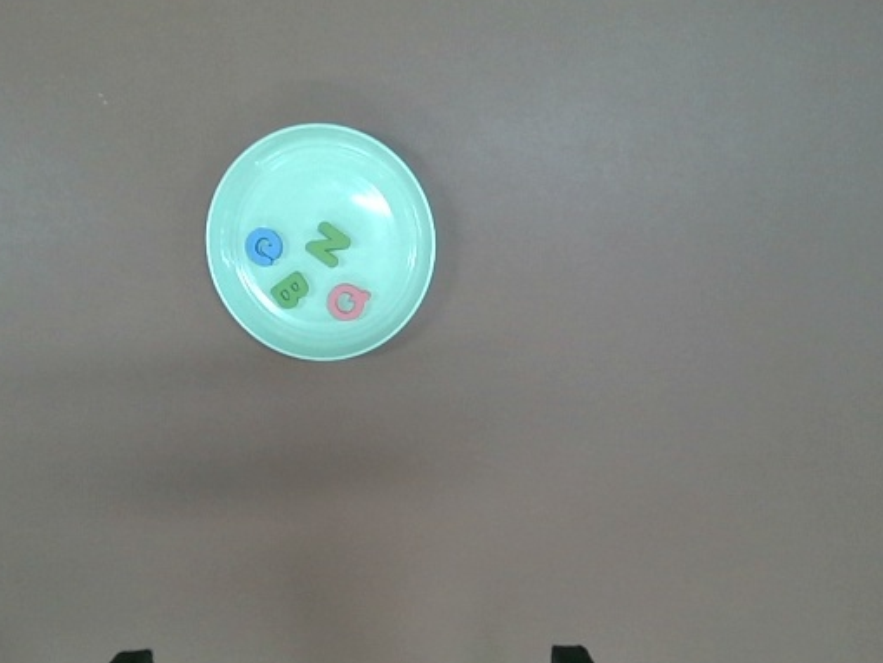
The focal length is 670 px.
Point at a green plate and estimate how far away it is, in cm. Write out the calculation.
Location: (318, 229)
Opposite edges: (320, 124), (320, 360)
Apparent size = 360 - 124 = 236 px
Actual size ≈ 19.8 cm
Depth = focal length * actual size / apparent size = 670 * 19.8 / 236 = 56.2 cm
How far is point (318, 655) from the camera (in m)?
0.710
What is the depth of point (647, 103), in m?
0.553
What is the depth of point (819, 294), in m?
0.584
